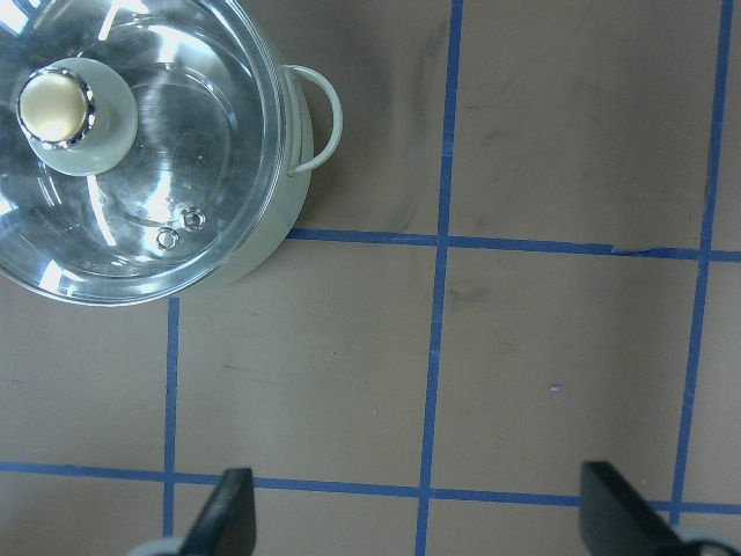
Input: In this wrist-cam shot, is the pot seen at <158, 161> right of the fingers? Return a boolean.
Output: false
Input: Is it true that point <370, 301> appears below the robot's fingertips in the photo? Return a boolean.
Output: False.
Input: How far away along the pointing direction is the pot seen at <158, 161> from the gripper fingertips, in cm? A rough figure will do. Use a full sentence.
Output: Depth-wise, along the approach, the pot seen at <158, 161> lies in front of the fingers by 22 centimeters.
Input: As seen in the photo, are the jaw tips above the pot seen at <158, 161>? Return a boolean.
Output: False.
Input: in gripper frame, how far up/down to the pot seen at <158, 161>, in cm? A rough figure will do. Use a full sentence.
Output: The up/down offset of the pot seen at <158, 161> from the tool axis, in the gripper's own frame, is 12 centimeters up.
